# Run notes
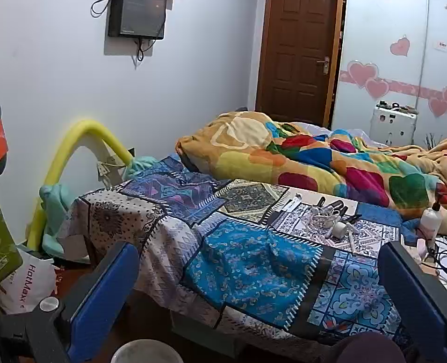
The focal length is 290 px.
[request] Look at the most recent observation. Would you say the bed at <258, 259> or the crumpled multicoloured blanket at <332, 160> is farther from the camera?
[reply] The crumpled multicoloured blanket.
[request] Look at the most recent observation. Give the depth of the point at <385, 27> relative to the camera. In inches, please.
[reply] 77.4 inches.
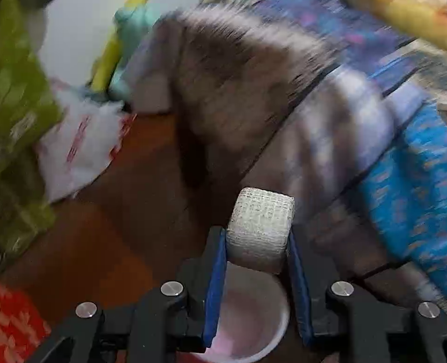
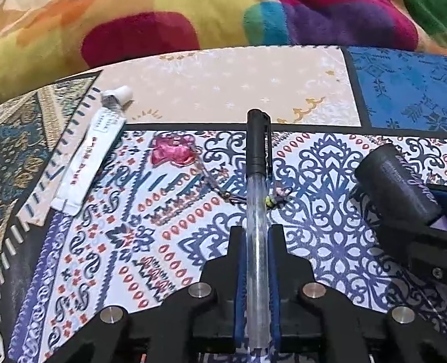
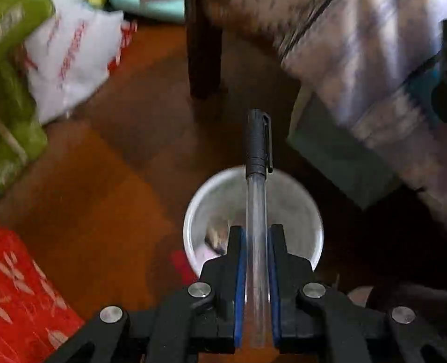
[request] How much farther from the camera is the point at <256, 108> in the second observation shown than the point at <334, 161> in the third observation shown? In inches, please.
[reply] 7.8 inches.
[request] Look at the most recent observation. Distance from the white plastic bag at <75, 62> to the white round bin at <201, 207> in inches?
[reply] 19.1 inches.
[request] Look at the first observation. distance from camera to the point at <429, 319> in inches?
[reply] 2.6 inches.
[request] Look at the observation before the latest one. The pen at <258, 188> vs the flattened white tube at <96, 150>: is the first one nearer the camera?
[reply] Yes.
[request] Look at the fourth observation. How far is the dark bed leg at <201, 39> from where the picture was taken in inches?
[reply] 18.8 inches.
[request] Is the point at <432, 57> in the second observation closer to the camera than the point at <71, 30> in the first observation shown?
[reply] Yes.
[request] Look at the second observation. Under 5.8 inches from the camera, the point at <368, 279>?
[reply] No.
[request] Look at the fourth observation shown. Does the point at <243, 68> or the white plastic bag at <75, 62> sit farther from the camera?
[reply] The point at <243, 68>.
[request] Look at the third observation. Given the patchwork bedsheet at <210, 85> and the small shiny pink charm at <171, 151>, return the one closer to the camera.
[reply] The small shiny pink charm.
